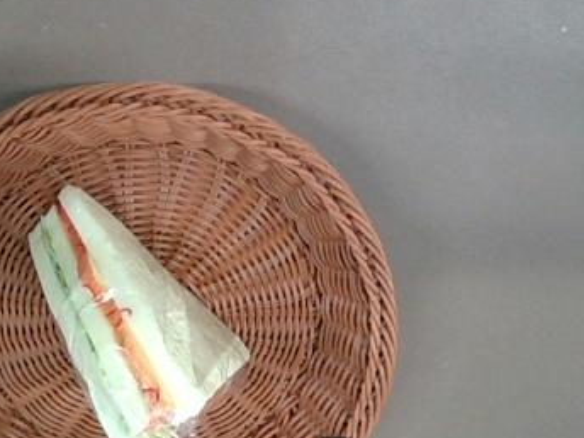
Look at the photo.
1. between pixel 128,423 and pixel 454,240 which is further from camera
Pixel 454,240.
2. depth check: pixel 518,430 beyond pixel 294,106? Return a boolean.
True
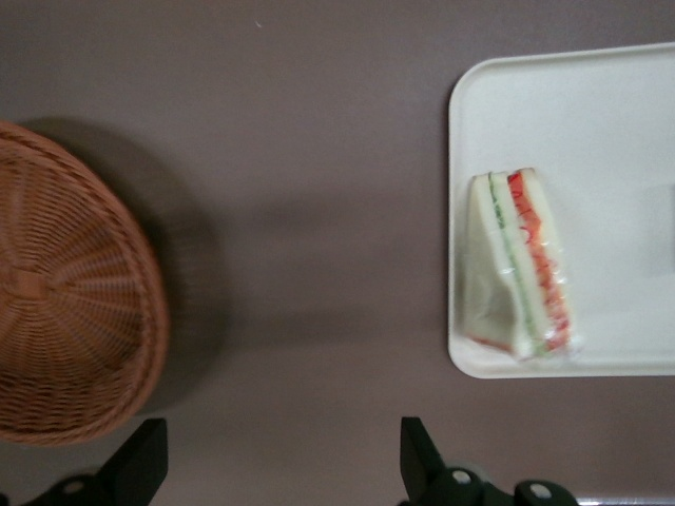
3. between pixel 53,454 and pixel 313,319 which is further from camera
Pixel 53,454.
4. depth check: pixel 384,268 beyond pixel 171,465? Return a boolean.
False
